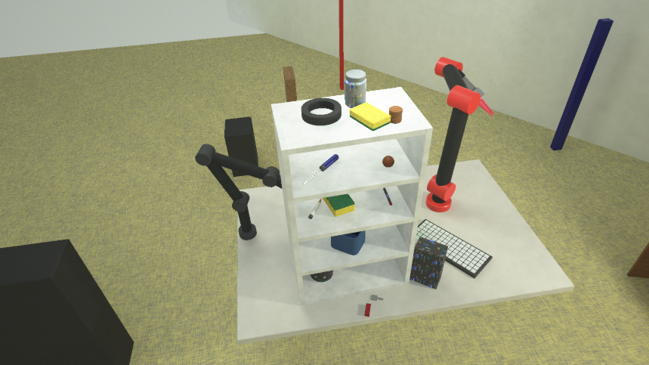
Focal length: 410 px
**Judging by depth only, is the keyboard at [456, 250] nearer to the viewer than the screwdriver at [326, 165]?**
No

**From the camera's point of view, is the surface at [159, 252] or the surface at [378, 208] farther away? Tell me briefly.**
The surface at [159, 252] is deeper.

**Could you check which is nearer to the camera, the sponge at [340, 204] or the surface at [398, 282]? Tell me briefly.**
the sponge at [340, 204]

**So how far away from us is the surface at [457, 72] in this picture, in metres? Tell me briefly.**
Looks like 1.67 metres.

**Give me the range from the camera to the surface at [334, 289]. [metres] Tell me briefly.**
1.48 metres from the camera.

